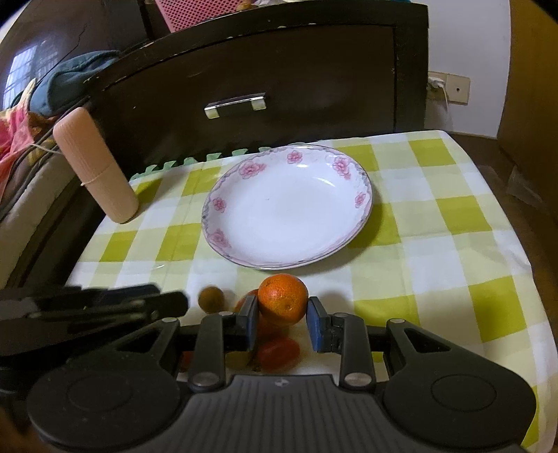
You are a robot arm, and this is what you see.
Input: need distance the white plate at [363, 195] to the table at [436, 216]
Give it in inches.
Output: 4
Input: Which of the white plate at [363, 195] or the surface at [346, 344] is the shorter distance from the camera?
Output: surface at [346, 344]
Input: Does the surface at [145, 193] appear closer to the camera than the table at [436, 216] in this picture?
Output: no
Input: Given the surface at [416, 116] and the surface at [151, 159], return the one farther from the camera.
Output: surface at [151, 159]
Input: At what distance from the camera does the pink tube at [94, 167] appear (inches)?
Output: 11
